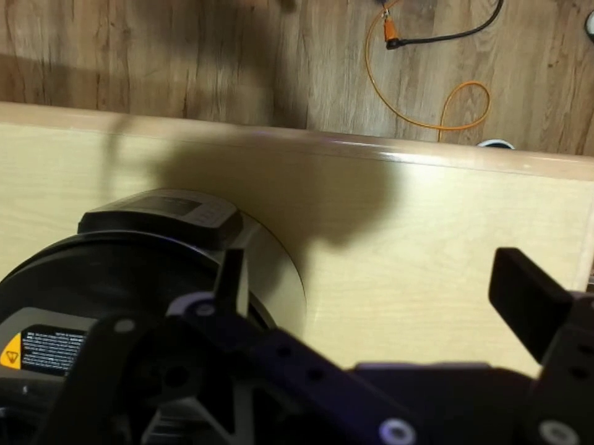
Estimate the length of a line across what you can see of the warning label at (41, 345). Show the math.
Physical size ≈ 3.4 cm
Endpoints: (38, 371), (45, 325)
Size in the image = sqrt((45 - 38)^2 + (371 - 325)^2) = 47 px
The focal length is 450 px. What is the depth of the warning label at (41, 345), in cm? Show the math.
Depth = focal length * physical size / size in the image = 450 * 3.4 / 47 = 32.6 cm
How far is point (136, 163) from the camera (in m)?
0.558
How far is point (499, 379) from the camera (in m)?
0.094
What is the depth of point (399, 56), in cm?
122.8
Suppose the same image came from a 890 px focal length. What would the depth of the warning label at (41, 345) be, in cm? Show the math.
Depth = focal length * physical size / size in the image = 890 * 3.4 / 47 = 64.4 cm
